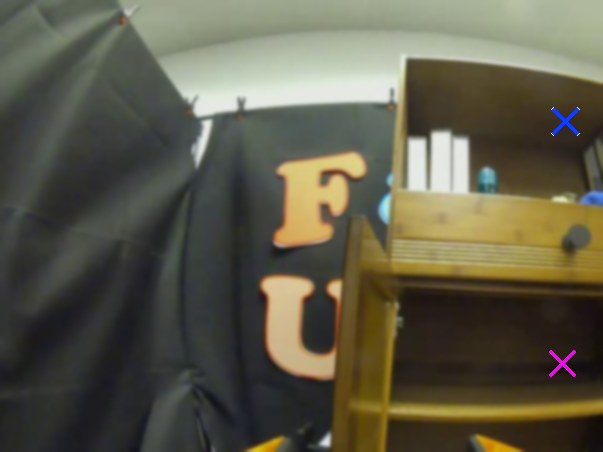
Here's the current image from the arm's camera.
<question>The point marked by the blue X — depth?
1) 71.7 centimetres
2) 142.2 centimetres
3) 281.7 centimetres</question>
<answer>1</answer>
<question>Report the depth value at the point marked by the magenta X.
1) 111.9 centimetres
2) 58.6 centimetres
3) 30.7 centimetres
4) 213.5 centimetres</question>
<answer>2</answer>
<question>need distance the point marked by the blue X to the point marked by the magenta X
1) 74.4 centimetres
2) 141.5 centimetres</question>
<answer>1</answer>
